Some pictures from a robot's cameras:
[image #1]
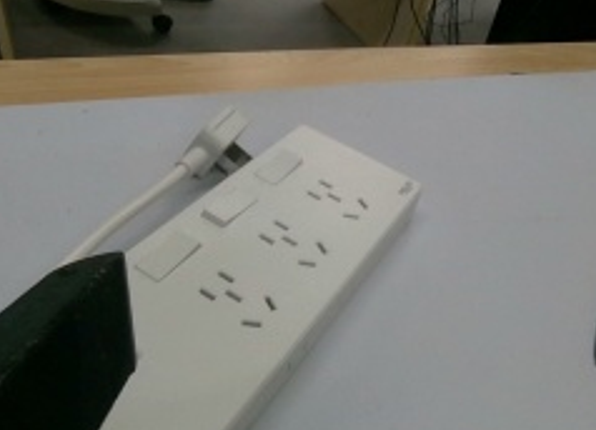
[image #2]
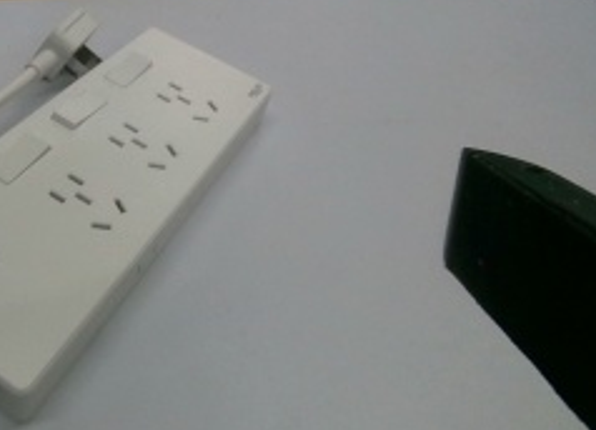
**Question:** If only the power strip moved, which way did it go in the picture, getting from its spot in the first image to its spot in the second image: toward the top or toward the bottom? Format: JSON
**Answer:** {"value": "toward the top"}

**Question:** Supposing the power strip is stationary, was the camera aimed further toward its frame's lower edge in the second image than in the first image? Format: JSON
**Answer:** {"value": "yes"}

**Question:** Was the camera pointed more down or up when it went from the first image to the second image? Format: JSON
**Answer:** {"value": "down"}

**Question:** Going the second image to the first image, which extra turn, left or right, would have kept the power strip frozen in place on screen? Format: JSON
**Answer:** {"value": "right"}

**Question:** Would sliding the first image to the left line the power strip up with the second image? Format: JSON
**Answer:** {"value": "yes"}

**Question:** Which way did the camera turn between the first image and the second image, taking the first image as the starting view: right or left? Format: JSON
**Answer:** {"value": "right"}

